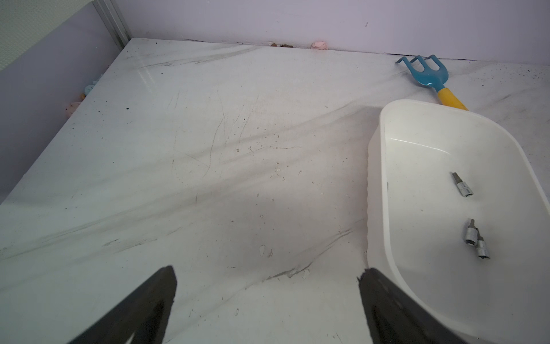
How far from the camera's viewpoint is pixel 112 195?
260 millimetres

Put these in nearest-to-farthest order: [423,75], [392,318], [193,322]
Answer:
1. [392,318]
2. [193,322]
3. [423,75]

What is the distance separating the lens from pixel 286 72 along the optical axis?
400 mm

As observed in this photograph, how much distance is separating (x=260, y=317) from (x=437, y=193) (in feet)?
0.903

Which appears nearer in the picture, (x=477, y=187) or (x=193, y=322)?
(x=193, y=322)

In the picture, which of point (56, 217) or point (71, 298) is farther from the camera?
point (56, 217)

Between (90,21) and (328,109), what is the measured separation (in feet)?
1.671

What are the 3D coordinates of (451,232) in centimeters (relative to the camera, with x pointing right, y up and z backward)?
(22.6, -7.3, -24.1)

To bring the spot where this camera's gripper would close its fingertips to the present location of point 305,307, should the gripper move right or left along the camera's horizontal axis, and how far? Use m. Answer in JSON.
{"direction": "right", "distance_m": 0.037}

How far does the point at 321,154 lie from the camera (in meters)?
0.297

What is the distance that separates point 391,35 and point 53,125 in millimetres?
668

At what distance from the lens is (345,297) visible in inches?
8.13

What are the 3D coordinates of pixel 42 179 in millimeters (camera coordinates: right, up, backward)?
(-321, -13, -271)

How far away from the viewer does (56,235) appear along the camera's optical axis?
234 millimetres

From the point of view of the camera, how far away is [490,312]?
0.656ft

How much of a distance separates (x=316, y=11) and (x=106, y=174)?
0.460 meters

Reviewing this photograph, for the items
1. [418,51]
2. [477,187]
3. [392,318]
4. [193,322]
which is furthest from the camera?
[418,51]

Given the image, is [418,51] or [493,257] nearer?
[493,257]

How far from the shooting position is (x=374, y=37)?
412mm

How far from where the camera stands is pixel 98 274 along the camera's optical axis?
8.44 inches

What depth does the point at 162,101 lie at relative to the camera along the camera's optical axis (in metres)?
0.352

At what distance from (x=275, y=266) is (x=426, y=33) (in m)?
0.517

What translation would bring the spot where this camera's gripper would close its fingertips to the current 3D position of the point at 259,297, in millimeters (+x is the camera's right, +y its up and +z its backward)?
(-12, -77, -111)

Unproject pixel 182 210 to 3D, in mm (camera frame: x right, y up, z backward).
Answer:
(-115, -50, -252)

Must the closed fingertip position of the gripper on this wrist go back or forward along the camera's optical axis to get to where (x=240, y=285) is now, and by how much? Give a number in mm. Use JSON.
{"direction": "forward", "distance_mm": 116}

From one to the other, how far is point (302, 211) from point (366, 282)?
0.154m

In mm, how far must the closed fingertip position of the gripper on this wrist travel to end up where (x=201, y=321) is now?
154
